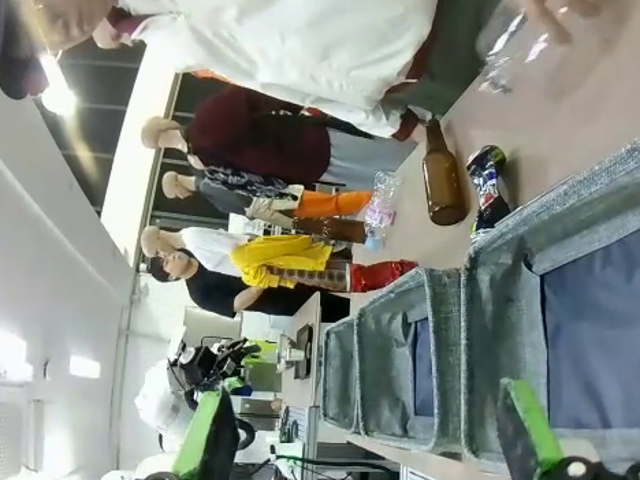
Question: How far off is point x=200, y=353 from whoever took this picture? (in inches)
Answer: about 40.5 in

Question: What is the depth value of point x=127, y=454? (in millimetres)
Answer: about 4902 mm

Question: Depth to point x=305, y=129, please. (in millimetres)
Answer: about 2167 mm

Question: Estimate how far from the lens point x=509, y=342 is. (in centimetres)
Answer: about 49.4 cm

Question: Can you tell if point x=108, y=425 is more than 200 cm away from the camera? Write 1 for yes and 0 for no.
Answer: 1

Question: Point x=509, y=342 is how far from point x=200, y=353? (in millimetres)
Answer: about 718 mm

